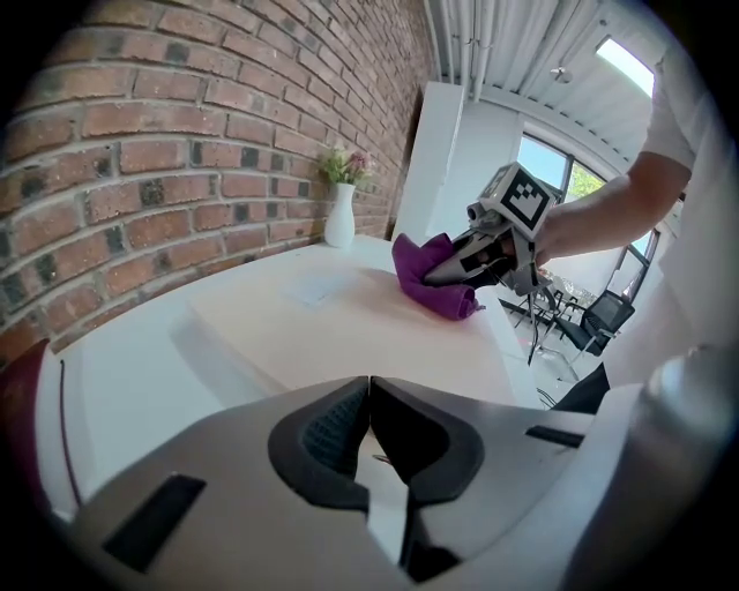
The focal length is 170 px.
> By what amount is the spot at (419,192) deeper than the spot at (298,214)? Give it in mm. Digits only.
671
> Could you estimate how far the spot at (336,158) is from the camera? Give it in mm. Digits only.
441
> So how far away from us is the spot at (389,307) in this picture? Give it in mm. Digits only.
310
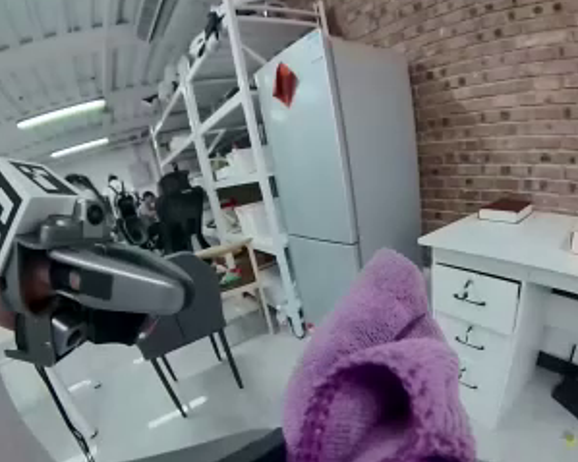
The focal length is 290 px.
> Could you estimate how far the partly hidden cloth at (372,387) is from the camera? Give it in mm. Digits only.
71
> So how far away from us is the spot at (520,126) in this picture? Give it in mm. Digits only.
1043
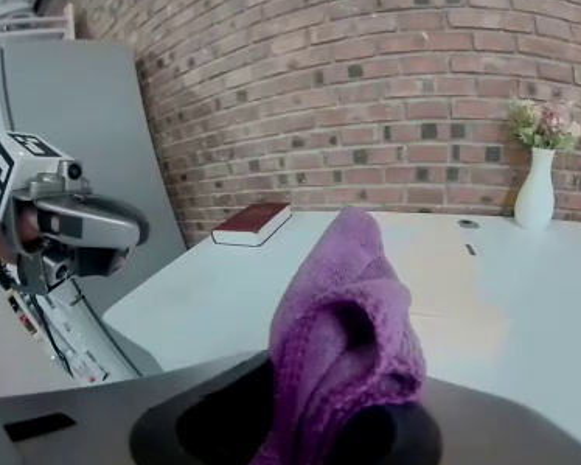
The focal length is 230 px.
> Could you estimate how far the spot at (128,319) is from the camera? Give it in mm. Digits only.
417
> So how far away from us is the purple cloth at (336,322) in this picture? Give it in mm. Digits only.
78
